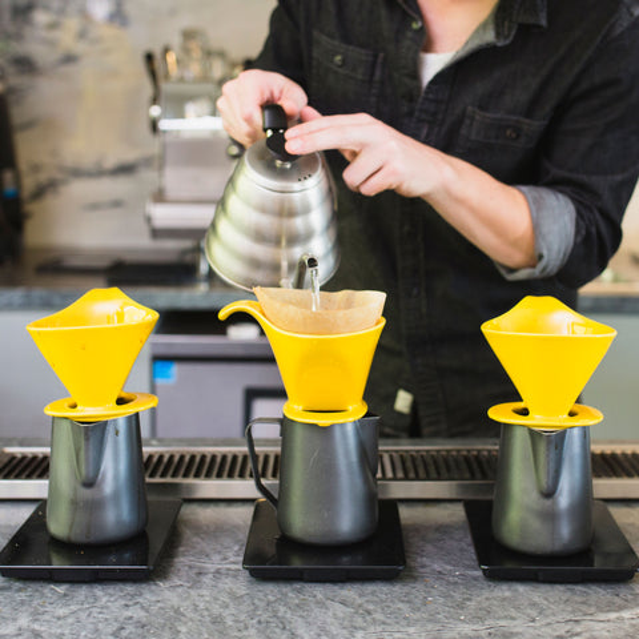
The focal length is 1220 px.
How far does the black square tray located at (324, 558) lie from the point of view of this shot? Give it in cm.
117.8

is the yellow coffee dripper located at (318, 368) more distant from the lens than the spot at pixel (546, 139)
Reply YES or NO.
NO

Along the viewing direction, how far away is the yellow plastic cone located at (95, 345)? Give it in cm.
114.3

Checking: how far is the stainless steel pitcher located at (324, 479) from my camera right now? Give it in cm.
116.9

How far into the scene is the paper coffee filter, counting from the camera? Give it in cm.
112.4

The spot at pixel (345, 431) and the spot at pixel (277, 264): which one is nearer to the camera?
spot at pixel (345, 431)

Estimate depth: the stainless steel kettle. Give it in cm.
134.1

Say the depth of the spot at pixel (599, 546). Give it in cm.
121.0

